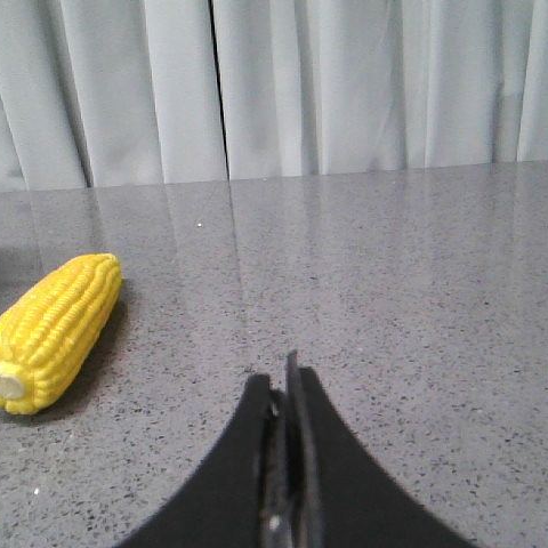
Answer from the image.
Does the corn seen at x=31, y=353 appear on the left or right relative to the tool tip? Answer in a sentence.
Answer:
The side of the gripper that the corn seen at x=31, y=353 is on is the left.
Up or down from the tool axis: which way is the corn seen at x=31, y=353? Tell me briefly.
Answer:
It's down in the gripper's frame.
